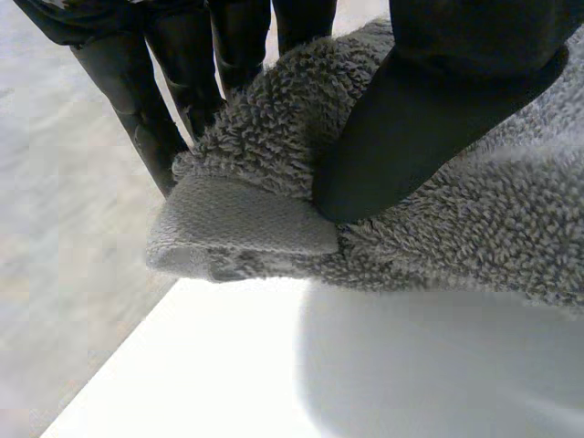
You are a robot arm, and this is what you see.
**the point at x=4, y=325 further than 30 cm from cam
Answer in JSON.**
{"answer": true}

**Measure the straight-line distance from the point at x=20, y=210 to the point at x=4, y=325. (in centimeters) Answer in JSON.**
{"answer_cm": 14.6}

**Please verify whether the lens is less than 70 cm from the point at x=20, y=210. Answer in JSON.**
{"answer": true}

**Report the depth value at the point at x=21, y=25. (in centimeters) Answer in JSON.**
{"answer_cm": 42.9}

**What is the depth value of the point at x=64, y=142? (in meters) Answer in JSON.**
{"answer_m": 0.458}

